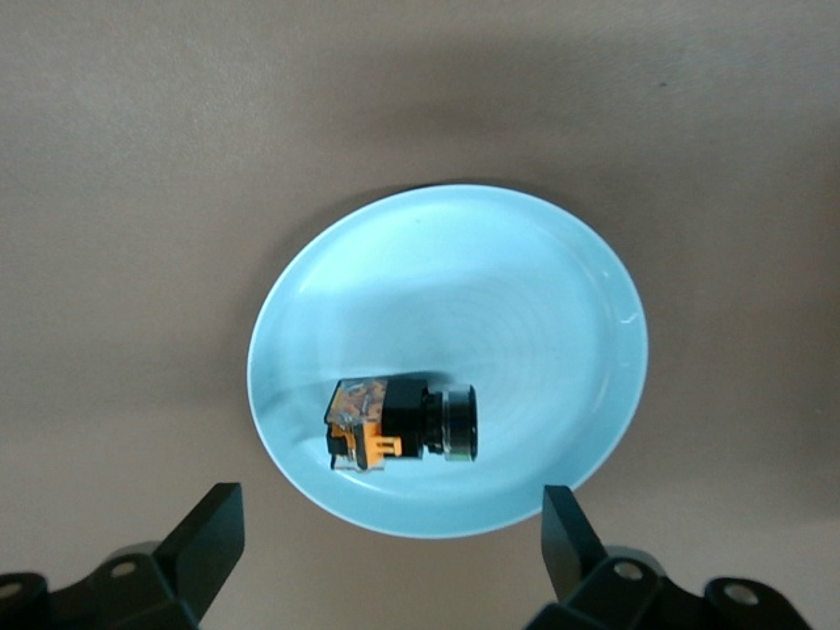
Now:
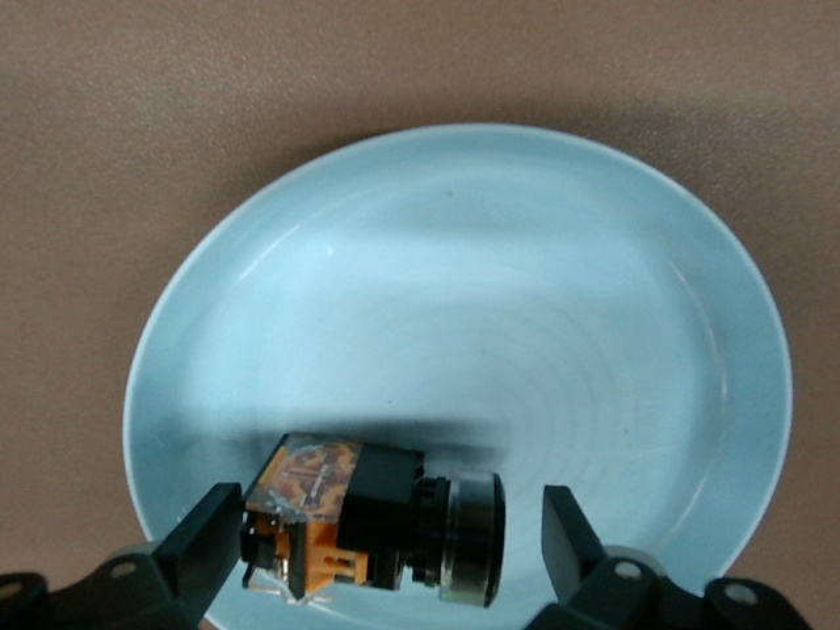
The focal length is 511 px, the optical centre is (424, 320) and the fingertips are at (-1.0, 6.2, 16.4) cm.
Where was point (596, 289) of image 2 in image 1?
[520, 265]
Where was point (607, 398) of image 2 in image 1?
[538, 331]
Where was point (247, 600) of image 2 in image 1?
[331, 484]
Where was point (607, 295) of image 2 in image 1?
[527, 268]
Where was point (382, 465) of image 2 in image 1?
[401, 389]
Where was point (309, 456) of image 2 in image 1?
[356, 390]
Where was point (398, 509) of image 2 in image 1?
[414, 411]
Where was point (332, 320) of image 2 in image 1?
[358, 308]
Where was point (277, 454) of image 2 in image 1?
[337, 392]
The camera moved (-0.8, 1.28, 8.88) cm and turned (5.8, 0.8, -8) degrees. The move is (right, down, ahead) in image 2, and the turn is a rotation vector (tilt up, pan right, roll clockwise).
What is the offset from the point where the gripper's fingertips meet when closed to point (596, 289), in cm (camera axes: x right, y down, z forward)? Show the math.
In image 1: (520, 265)
Lens distortion: small
Corrected for the turn = (520, 265) rotated by (-5.8, -0.8, 8) degrees = (515, 330)
Disparity in x = 515 − 596 = -81 px
Pixels from centre = 515 − 424 = 91 px
Depth = (focal length × move right − pixels from centre × move ahead) ÷ disparity = (511 × (-0.8) − 91 × 8.88) ÷ (-81) = (-408.8 − 808.08) ÷ (-81) = -1216.88 ÷ (-81) = 15.0 cm
Right of the camera = (x − centre x) × depth ÷ focal length = (596 − 424) × 15.0 ÷ 511 = 5.0 cm
Down from the camera = (y − centre y) × depth ÷ focal length = (289 − 320) × 15.0 ÷ 511 = -0.9 cm
From the fingertips = (right, down, depth) − fingertips = (5.0, -0.9, 15.0) − (-1.0, 6.2, 16.4) = (6.0, -7.1, -1.4) cm
Between the fingers? no
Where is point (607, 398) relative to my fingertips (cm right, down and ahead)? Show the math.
In image 1: (538, 331)
Lens distortion: small
Corrected for the turn = (538, 331) rotated by (-5.8, -0.8, 8) degrees = (525, 398)
Disparity in x = 525 − 607 = -82 px
Pixels from centre = 525 − 424 = 101 px
Depth = (focal length × move right − pixels from centre × move ahead) ÷ disparity = (511 × (-0.8) − 101 × 8.88) ÷ (-82) = (-408.8 − 896.88) ÷ (-82) = -1305.68 ÷ (-82) = 15.9 cm
Right of the camera = (x − centre x) × depth ÷ focal length = (607 − 424) × 15.9 ÷ 511 = 5.7 cm
Down from the camera = (y − centre y) × depth ÷ focal length = (398 − 320) × 15.9 ÷ 511 = 2.4 cm
From the fingertips = (right, down, depth) − fingertips = (5.7, 2.4, 15.9) − (-1.0, 6.2, 16.4) = (6.7, -3.8, -0.5) cm
Between the fingers? no
